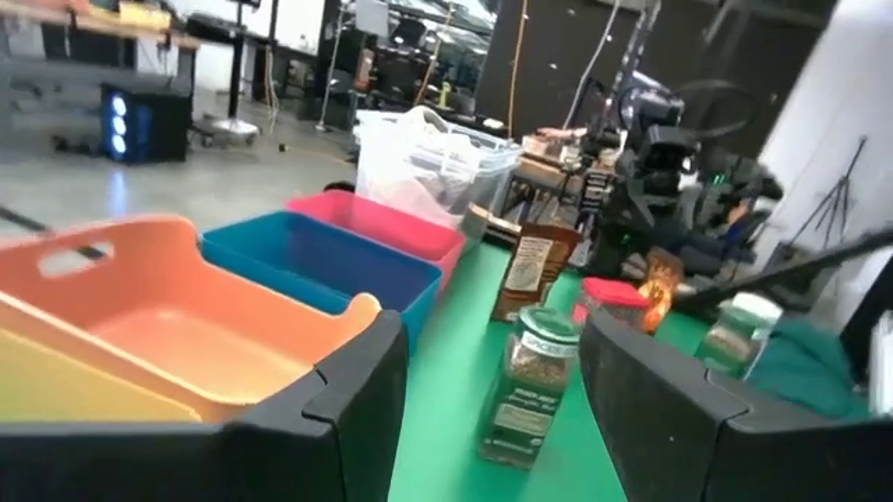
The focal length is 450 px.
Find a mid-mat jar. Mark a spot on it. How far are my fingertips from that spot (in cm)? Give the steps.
Where the fingertips would meet: at (492, 335), depth ≈ 11.0 cm
Mid-mat jar: at (528, 384), depth ≈ 29.4 cm
Forward = object depth - fingertip depth = 29.4 - 11.0 = 18.4 cm
Right of the fingertips ≈ 4.1 cm
Down from the fingertips ≈ 6.4 cm
Total distance = sqrt(forward^2 + right^2 + down^2) = sqrt(18.4^2 + 4.1^2 + 6.4^2) = 19.9 cm
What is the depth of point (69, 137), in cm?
341.8
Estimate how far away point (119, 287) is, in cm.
32.5
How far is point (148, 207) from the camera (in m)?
2.702
